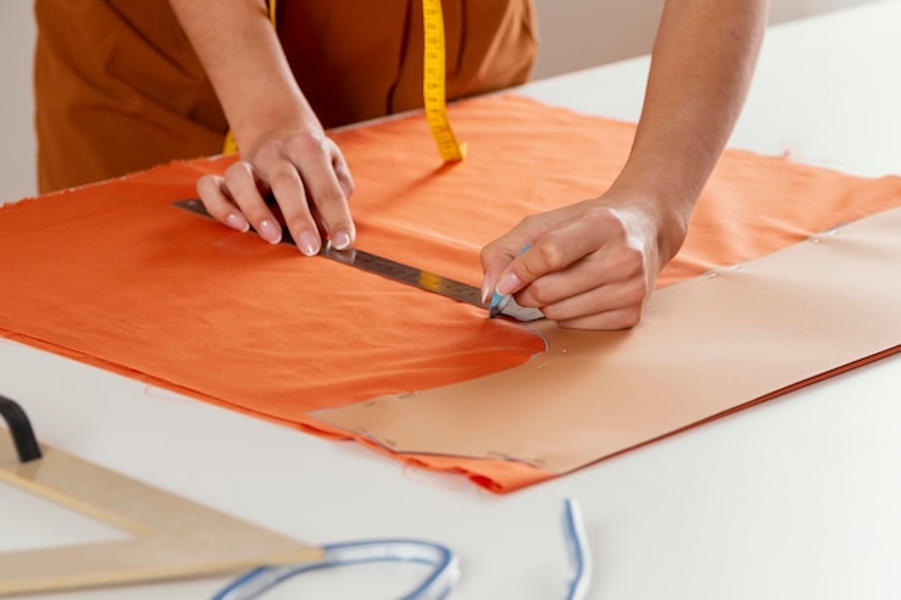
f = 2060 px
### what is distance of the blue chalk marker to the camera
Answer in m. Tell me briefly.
1.34 metres or so.

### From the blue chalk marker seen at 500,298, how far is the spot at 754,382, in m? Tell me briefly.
It's about 0.19 metres.

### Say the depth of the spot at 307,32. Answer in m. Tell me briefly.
Roughly 1.83 metres.

